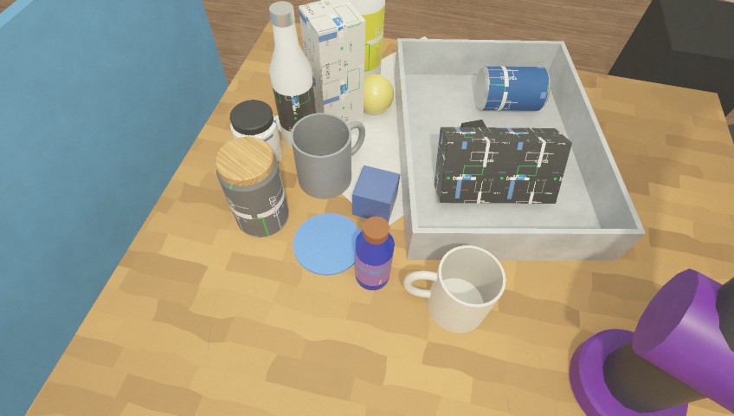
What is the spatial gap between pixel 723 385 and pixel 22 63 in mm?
838

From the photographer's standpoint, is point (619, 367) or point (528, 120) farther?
point (528, 120)

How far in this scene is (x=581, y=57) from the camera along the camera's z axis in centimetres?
232.5

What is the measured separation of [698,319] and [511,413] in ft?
0.78

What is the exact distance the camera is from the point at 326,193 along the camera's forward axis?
64.9 cm

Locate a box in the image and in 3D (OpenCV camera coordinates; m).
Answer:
(500,165), at (0.186, -0.060, 0.599)

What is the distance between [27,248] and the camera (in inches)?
24.78

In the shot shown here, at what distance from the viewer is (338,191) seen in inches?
25.78

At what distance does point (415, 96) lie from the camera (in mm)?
788

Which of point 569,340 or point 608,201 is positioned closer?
point 569,340

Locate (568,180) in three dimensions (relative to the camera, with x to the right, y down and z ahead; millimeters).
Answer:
(322, -44, 688)

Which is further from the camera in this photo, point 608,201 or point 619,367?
point 608,201

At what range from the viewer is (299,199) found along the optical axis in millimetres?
659

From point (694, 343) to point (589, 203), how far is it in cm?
35.0

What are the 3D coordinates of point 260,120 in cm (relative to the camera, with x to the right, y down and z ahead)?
(-15.1, -12.5, 61.4)

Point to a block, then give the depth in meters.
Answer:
[375, 193], 0.600 meters

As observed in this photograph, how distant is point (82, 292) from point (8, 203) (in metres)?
0.23

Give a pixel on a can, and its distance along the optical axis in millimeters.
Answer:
(511, 88), 715 millimeters

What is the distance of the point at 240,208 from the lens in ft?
1.82

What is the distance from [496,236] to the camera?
55.2cm
